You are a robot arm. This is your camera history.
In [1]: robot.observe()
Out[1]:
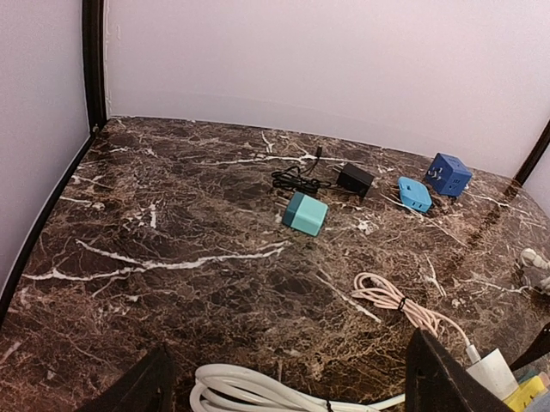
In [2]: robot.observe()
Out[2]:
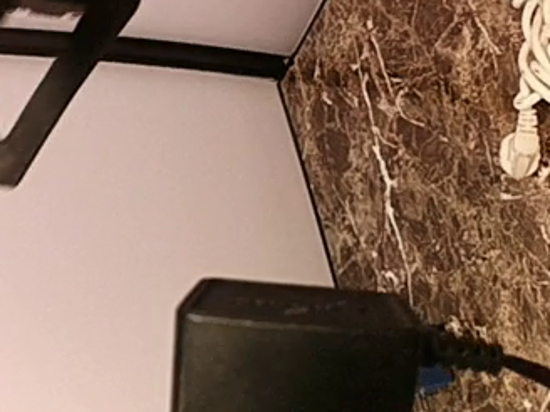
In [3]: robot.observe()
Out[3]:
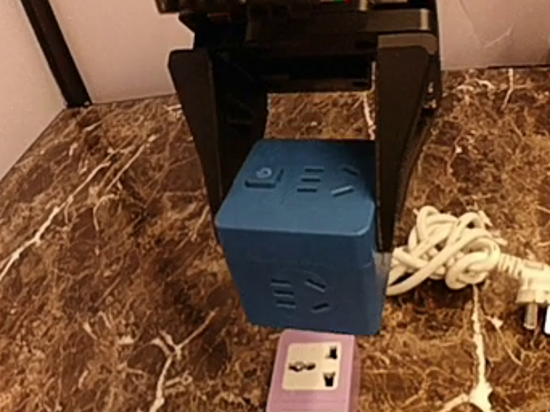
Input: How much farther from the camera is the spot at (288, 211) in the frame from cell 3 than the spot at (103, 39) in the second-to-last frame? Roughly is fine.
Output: 3cm
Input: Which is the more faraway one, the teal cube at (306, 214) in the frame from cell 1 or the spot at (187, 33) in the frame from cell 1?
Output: the spot at (187, 33) in the frame from cell 1
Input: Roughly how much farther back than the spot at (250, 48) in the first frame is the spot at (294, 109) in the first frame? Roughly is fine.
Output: 9cm
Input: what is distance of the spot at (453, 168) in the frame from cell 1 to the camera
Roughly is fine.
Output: 46cm
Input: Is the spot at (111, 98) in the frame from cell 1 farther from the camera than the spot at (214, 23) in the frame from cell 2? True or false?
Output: false
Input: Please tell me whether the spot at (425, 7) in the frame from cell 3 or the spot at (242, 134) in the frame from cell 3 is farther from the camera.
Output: the spot at (242, 134) in the frame from cell 3
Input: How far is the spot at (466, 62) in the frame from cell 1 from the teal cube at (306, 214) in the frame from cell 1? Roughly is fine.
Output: 53cm
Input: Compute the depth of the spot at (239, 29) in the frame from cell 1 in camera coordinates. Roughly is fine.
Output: 44cm
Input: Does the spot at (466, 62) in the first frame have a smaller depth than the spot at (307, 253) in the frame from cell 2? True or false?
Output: true
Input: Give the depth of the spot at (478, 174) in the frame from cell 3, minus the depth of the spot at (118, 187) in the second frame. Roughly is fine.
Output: -23cm
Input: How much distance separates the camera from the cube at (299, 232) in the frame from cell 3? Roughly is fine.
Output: 19cm
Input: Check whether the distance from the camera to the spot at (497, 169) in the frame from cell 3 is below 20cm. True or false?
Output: false
